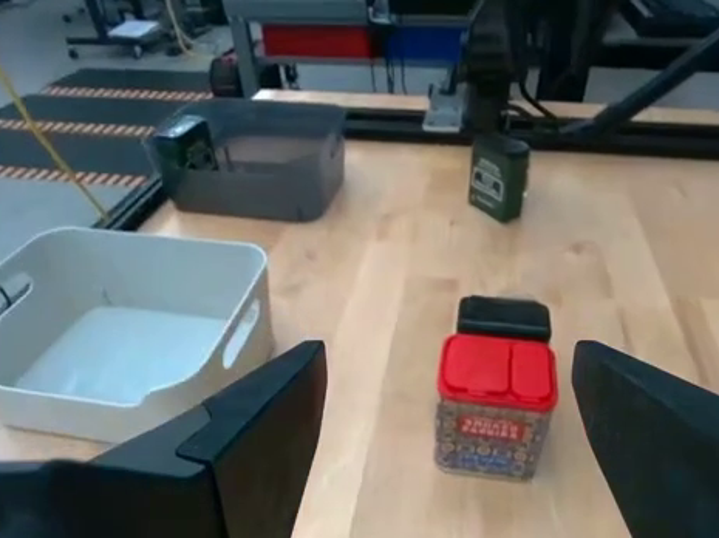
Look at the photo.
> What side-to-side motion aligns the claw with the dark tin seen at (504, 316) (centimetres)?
5.3 centimetres right.
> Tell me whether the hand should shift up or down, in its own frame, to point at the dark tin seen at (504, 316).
Down.
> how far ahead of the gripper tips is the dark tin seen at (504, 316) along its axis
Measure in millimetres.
188 millimetres.
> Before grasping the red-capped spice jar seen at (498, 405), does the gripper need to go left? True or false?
False.
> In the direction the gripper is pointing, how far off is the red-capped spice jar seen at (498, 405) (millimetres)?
134 millimetres.
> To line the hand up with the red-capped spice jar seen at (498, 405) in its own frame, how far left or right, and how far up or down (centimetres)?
4.1 centimetres right, 9.8 centimetres down.
